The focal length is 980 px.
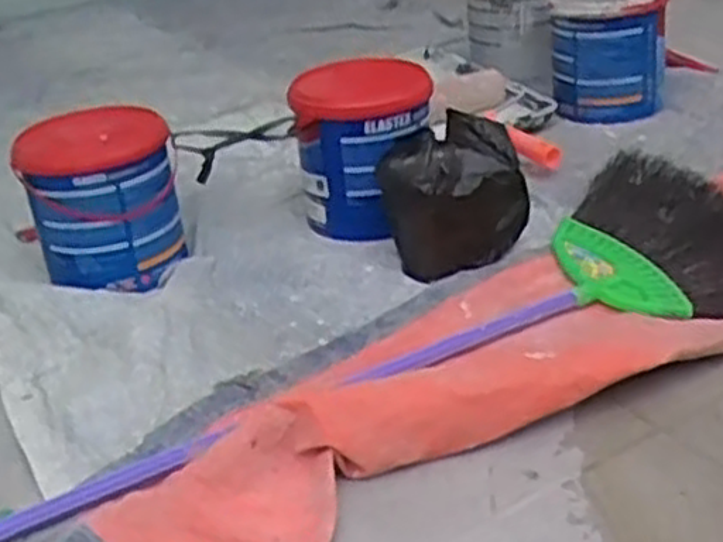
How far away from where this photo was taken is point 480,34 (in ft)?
5.378

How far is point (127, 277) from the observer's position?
3.750 feet

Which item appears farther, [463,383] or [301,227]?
[301,227]

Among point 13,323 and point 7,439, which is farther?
point 13,323

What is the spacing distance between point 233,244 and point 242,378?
0.300 m

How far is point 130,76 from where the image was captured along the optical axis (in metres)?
1.956

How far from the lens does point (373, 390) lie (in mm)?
810

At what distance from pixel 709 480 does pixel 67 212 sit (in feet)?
2.382

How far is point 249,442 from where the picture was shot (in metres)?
0.784

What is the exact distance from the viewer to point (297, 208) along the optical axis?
1.313 metres

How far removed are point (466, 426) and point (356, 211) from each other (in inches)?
17.43

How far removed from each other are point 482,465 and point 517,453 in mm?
34

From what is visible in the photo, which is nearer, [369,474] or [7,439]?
[369,474]

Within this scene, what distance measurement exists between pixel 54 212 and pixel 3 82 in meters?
1.025

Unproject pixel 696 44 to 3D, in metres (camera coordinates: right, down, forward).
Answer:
(0.685, -0.463, 2.008)

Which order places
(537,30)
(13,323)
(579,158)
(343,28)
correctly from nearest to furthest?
(13,323) < (579,158) < (537,30) < (343,28)

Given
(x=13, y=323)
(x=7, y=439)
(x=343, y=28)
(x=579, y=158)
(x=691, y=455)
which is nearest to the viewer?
(x=691, y=455)

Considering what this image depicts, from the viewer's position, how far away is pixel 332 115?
3.813 feet

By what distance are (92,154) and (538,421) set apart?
58.9cm

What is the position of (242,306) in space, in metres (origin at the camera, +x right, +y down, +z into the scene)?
(-0.130, 0.039, 1.065)

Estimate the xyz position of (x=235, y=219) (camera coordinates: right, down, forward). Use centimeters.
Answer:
(-16.7, -6.8, 129.6)

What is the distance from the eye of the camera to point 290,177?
141.3 cm

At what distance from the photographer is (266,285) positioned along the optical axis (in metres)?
1.100
